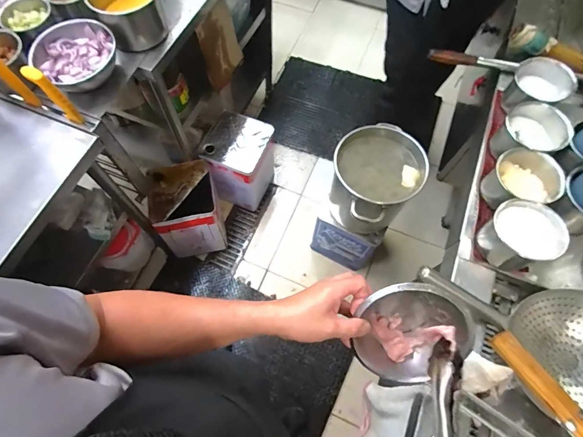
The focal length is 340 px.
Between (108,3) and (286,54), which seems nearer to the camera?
(108,3)

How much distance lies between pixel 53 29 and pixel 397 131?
932mm

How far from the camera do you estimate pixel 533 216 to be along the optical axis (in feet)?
2.218

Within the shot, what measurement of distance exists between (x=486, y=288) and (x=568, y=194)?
0.235 m

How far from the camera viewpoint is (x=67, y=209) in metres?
0.995

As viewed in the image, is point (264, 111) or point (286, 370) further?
point (264, 111)

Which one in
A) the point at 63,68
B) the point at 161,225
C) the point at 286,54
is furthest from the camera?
the point at 286,54

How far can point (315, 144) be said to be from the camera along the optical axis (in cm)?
182.6

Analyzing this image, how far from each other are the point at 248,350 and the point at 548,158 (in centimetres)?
122.2

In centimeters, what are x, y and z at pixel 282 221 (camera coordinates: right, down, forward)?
(-5.2, 1.5, 168.1)

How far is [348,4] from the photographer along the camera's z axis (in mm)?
2194

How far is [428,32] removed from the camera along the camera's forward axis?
3.307 ft

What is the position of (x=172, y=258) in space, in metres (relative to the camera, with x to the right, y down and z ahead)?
(-0.564, 0.190, 1.559)

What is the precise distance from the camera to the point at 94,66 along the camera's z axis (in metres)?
0.733

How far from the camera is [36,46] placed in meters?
0.757

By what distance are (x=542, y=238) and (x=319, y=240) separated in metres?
0.885

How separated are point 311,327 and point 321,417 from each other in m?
1.128

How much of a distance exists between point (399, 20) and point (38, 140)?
103.0 centimetres

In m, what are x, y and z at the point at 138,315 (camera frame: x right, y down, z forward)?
(-0.174, 0.110, 0.372)

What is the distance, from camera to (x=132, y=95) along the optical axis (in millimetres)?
1149

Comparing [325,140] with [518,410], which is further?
[325,140]

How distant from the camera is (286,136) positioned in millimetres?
1818

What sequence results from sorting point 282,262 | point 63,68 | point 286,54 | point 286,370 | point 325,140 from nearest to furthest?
point 63,68
point 286,370
point 282,262
point 325,140
point 286,54
